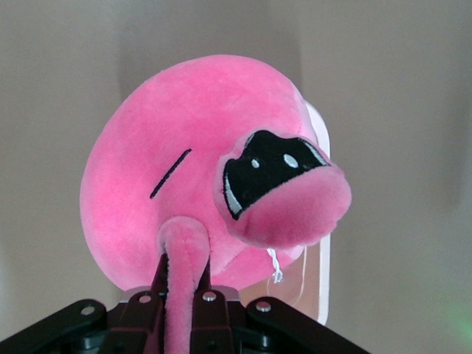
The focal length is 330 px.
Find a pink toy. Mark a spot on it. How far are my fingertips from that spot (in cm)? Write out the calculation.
Where the fingertips would meet: pixel (184, 272), depth ≈ 16.4 cm
Pink toy: pixel (207, 166), depth ≈ 16.7 cm
Ahead = object depth − fingertip depth = 16.7 − 16.4 = 0.3 cm
Right of the fingertips ≈ 1.1 cm
Down from the fingertips ≈ -5.4 cm
Distance = √(ahead² + right² + down²) = √(0.3² + 1.1² + (-5.4)²) = 5.5 cm
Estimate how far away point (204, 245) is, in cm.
14.7
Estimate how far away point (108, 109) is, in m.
0.447
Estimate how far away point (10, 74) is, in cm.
42.2
